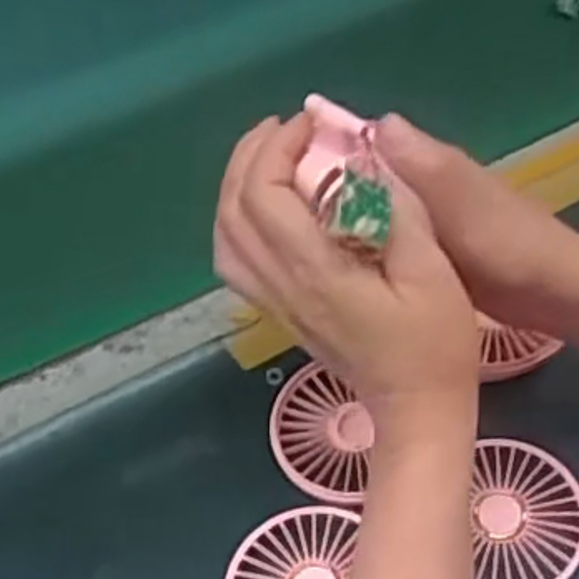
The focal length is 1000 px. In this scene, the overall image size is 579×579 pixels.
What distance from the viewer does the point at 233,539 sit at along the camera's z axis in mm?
507

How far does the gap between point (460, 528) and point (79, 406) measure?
24.5 centimetres

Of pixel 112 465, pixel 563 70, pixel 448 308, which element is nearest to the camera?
pixel 448 308

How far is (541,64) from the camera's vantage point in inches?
27.38

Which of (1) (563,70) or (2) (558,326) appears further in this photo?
(1) (563,70)

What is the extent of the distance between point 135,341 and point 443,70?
292mm

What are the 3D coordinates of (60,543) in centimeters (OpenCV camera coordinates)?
(-11.7, 13.0, 51.2)

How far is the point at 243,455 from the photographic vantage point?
21.03 inches

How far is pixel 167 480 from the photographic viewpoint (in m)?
0.530

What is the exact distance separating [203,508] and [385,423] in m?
0.159

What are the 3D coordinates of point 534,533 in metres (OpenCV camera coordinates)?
(0.122, 0.121, 0.481)

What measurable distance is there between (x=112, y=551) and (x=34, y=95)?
15.41 inches

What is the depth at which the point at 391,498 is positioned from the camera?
0.391 metres

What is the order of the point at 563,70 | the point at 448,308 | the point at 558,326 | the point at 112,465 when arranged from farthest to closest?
the point at 563,70, the point at 112,465, the point at 558,326, the point at 448,308

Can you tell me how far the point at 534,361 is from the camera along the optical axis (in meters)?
0.520

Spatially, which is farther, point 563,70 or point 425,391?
point 563,70

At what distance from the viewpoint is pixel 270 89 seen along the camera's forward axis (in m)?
0.698

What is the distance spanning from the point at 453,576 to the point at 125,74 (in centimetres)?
50.5

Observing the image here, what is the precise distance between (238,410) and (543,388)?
6.52 inches

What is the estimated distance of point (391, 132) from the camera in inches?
16.48

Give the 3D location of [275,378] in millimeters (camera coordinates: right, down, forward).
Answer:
(-8, 50, 557)

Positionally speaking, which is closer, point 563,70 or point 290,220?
point 290,220

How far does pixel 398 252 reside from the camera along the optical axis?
399 mm
